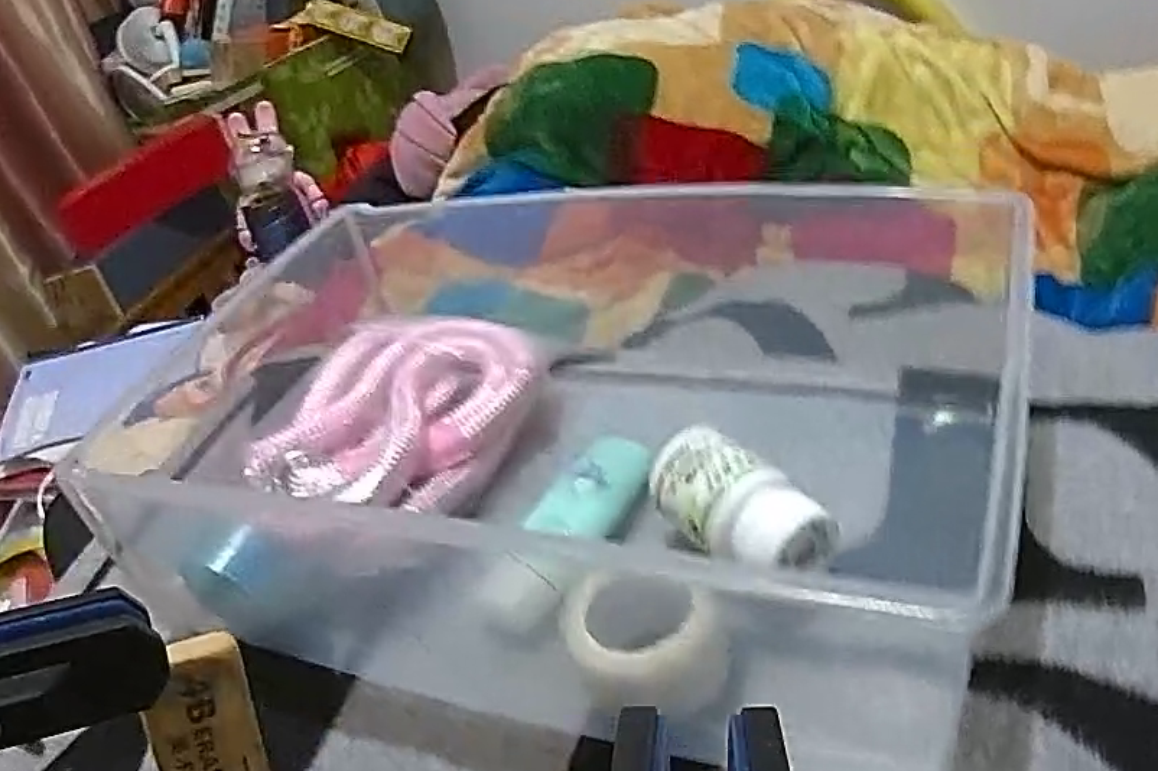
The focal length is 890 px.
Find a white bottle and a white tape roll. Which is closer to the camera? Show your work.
White bottle: at (738, 507), depth ~ 22.2 cm
White tape roll: at (641, 638), depth ~ 17.2 cm
Compare the depths: 17.2 < 22.2
Answer: white tape roll
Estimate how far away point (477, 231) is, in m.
0.303
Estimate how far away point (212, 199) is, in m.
1.152
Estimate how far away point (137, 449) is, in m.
0.242
